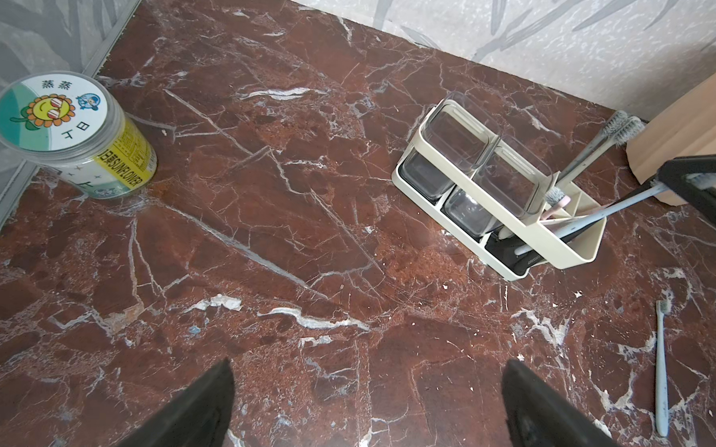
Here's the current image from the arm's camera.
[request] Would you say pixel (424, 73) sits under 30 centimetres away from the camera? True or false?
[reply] false
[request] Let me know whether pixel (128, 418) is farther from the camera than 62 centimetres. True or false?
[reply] false
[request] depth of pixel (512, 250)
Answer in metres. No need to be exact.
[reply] Somewhere near 0.37 metres.
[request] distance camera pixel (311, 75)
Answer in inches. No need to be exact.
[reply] Approximately 16 inches.
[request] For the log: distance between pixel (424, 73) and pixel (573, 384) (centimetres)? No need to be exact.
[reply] roughly 50 centimetres
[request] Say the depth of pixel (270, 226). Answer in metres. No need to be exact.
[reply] I'd say 0.33 metres.
